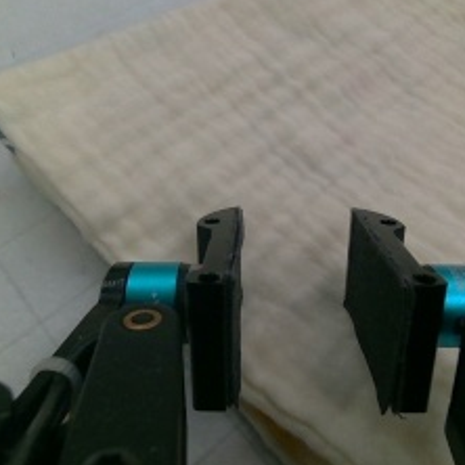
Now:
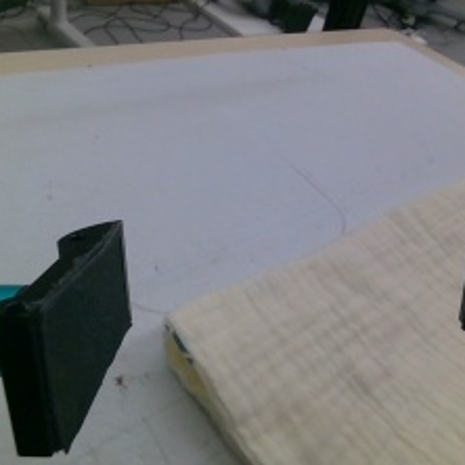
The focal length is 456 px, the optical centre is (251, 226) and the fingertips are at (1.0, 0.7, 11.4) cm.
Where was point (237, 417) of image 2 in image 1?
[96, 220]
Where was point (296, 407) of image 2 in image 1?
[196, 198]
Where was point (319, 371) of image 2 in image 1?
[235, 148]
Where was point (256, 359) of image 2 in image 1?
[130, 138]
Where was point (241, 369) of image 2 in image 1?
[103, 154]
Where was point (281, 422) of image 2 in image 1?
[174, 220]
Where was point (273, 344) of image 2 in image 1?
[159, 117]
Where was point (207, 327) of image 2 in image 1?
[41, 100]
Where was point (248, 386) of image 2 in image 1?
[114, 176]
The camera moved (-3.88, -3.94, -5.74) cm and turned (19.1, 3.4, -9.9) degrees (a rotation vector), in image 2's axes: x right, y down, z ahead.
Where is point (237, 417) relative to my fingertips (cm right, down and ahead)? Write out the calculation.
In image 1: (96, 220)
Lens distortion: small
Corrected for the turn = (96, 220) rotated by (-19.1, -3.4, 9.9) degrees = (47, 346)
Disparity in x = 47 - 237 = -190 px
Pixels from centre = 47 - 251 = -204 px
Depth = (focal length * move right - pixels from centre * move ahead) / disparity = (456 * (-3.88) - (-204) * (-5.74)) / (-190) = (-1769.28 - 1170.96) / (-190) = -2940.24 / (-190) = 15.5 cm
Right of the camera = (x - centre x) * depth / focal length = (237 - 251) * 15.5 / 456 = -0.5 cm
Down from the camera = (y - centre y) * depth / focal length = (417 - 226) * 15.5 / 456 = 6.5 cm
From the fingertips = (right, down, depth) - fingertips = (-0.5, 6.5, 15.5) - (1.0, 0.7, 11.4) = (-1.5, 5.8, 4.1) cm
Between the fingers? no
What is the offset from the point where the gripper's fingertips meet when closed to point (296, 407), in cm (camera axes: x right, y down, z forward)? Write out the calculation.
In image 1: (196, 198)
Lens distortion: small
Corrected for the turn = (196, 198) rotated by (-19.1, -3.4, 9.9) degrees = (158, 341)
Disparity in x = 158 - 296 = -138 px
Pixels from centre = 158 - 251 = -93 px
Depth = (focal length * move right - pixels from centre * move ahead) / disparity = (456 * (-3.88) - (-93) * (-5.74)) / (-138) = (-1769.28 - 533.82) / (-138) = -2303.1 / (-138) = 16.7 cm
Right of the camera = (x - centre x) * depth / focal length = (296 - 251) * 16.7 / 456 = 1.6 cm
Down from the camera = (y - centre y) * depth / focal length = (407 - 226) * 16.7 / 456 = 6.6 cm
From the fingertips = (right, down, depth) - fingertips = (1.6, 6.6, 16.7) - (1.0, 0.7, 11.4) = (0.6, 5.9, 5.3) cm
Between the fingers? no
